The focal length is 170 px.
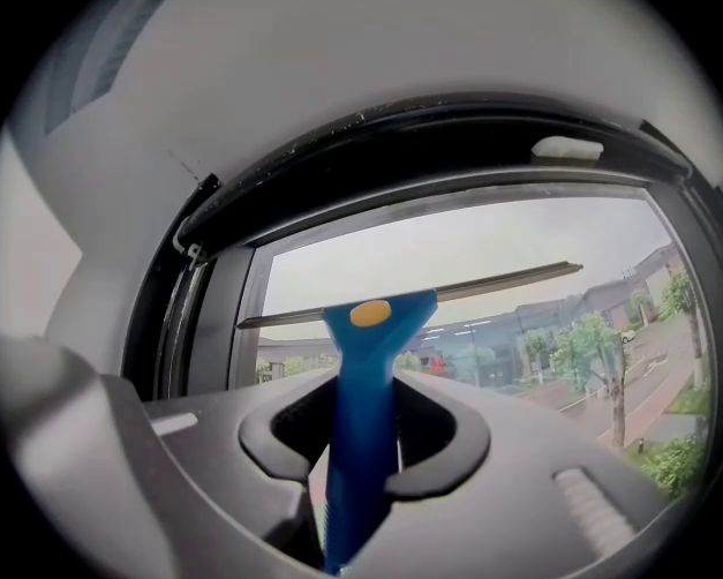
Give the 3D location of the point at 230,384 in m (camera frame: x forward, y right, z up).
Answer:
(0.175, -0.165, -0.119)

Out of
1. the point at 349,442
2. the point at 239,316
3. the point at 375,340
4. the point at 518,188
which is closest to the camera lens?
the point at 349,442

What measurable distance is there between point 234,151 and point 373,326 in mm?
312

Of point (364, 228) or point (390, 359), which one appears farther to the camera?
point (364, 228)

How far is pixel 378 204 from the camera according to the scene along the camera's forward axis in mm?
191

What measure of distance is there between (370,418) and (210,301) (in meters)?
0.211

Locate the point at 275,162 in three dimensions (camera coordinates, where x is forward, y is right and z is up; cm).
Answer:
(10.3, -6.4, 9.2)

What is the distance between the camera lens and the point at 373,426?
0.070 meters

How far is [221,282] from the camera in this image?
19.0 centimetres

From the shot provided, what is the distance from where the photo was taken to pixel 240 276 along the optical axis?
221 millimetres

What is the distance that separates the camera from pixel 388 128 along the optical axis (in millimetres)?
84

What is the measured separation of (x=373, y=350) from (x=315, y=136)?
0.143m

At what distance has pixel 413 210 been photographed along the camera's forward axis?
188 mm

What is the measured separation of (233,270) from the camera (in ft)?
0.688

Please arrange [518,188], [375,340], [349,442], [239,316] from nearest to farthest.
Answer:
[349,442] < [375,340] < [518,188] < [239,316]

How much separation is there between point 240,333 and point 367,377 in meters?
0.205

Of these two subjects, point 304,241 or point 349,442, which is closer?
point 349,442

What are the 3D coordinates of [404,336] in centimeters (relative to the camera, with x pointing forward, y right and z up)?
(9.6, 2.4, -2.7)

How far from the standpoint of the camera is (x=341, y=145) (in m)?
0.093

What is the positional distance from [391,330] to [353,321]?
2.5 cm

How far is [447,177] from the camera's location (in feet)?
0.283

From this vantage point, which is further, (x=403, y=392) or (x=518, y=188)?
(x=518, y=188)

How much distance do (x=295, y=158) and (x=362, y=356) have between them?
136 millimetres
